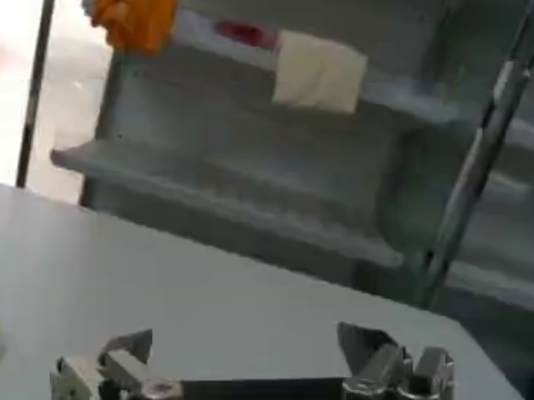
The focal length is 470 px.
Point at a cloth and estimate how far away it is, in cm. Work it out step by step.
Location: (322, 66)
Opposite edges: (277, 66), (361, 78)
Apparent size = sqrt((361 - 277)**2 + (78 - 66)**2) = 85 px
Real size ~ 19.3 cm
Distance from the camera = focal length * real size / apparent size = 470 * 19.3 / 85 = 106.7 cm
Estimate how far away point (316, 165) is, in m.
1.486
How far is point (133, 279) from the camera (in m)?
0.470
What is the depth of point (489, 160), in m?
0.986
